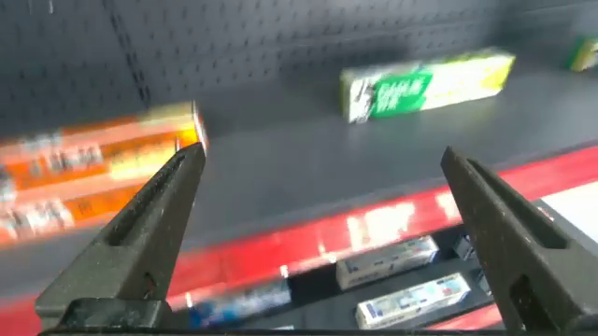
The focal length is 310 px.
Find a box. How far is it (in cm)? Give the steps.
Location: (389, 90)
Edges: (425, 61), (432, 107)
Apparent size = √((432 − 425)² + (107 − 61)²) = 47 px
Actual size ≈ 6.2 cm
Depth = focal length × actual size ÷ apparent size = 310 × 6.2 ÷ 47 = 40.9 cm
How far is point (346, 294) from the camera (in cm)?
65.4
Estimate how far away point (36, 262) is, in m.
0.259
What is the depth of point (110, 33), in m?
0.398
